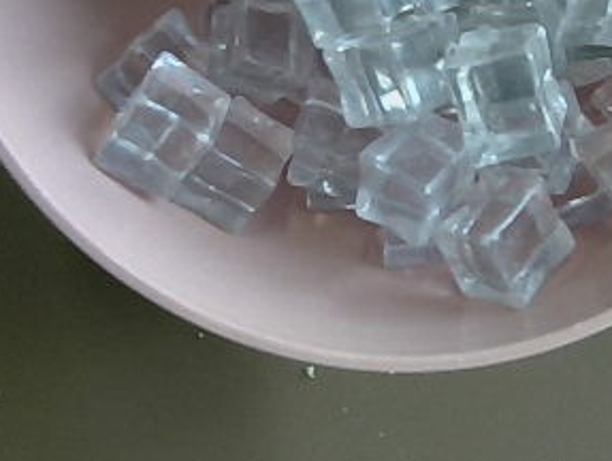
How far is the surface at 224,126 located from the surface at 50,48?

~0.044 m.

Does the photo show a pink bowl?

Yes.

